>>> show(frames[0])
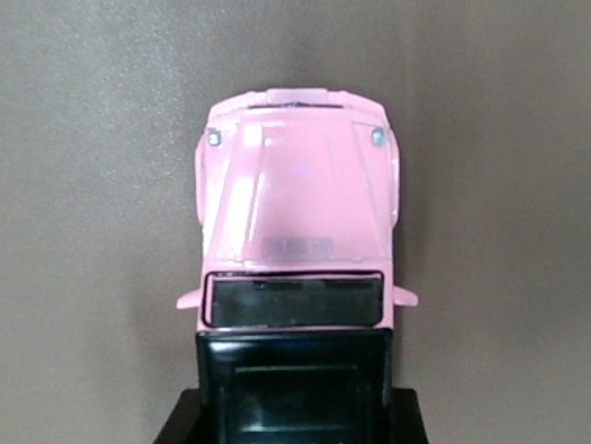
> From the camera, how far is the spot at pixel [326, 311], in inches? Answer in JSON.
{"answer_in": 5.7}
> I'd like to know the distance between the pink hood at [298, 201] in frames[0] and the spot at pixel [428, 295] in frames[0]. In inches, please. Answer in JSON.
{"answer_in": 2.0}
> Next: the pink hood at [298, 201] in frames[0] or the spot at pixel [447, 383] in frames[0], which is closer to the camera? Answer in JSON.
{"answer": "pink hood at [298, 201] in frames[0]"}
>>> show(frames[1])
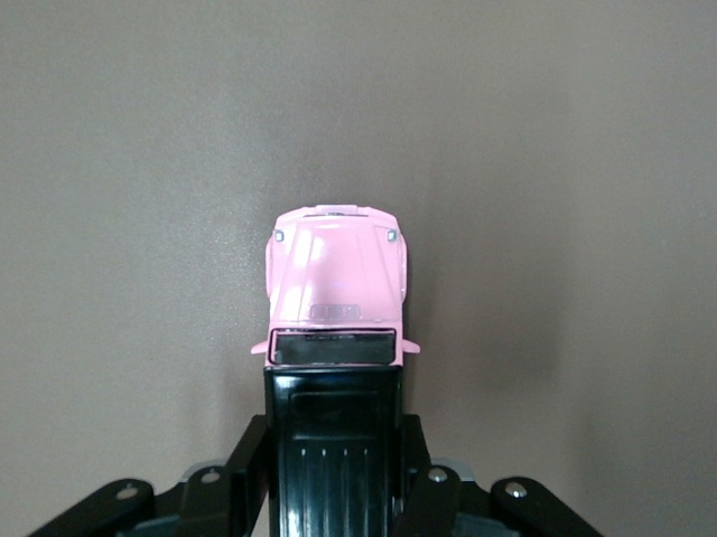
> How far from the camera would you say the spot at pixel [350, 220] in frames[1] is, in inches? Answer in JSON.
{"answer_in": 6.1}
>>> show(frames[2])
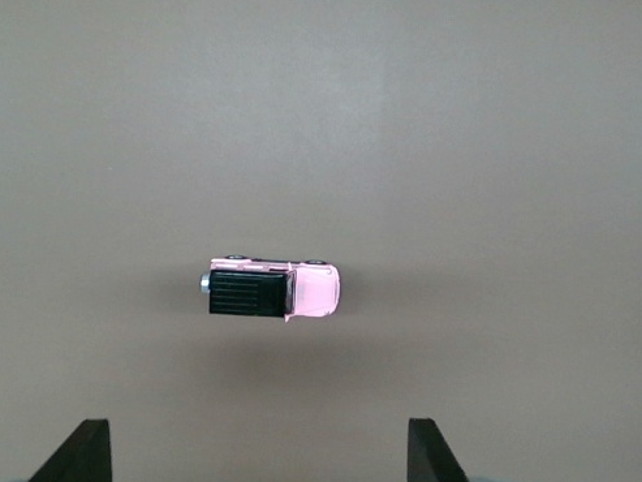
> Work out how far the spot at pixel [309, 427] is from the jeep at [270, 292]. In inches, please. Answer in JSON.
{"answer_in": 6.5}
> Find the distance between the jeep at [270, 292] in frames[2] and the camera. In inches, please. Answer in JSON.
{"answer_in": 18.4}
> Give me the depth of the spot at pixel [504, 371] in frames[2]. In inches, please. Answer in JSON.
{"answer_in": 20.7}
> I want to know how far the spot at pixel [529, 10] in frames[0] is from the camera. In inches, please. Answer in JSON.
{"answer_in": 6.1}
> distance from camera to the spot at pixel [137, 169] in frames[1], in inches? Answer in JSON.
{"answer_in": 6.8}
